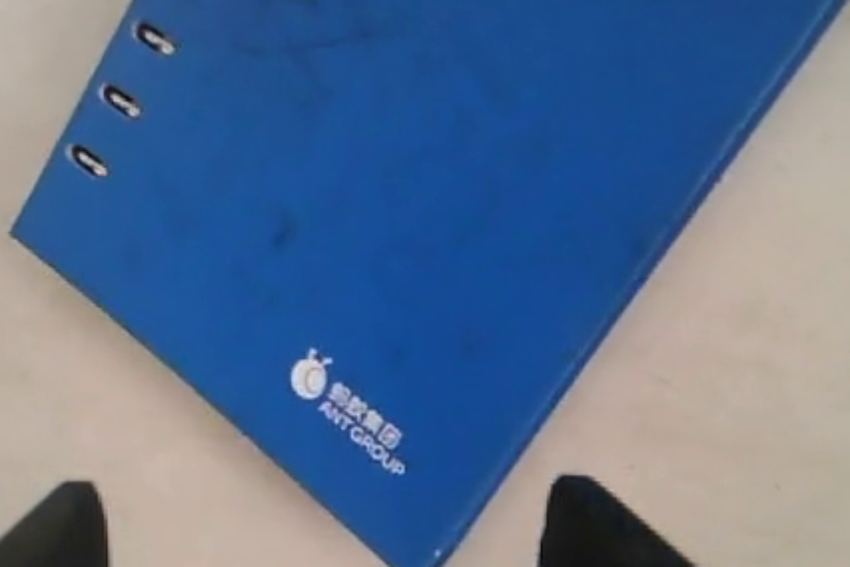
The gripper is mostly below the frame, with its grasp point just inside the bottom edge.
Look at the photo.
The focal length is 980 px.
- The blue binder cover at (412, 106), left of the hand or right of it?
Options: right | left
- right
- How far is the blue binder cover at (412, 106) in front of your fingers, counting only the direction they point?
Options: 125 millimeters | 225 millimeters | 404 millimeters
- 125 millimeters
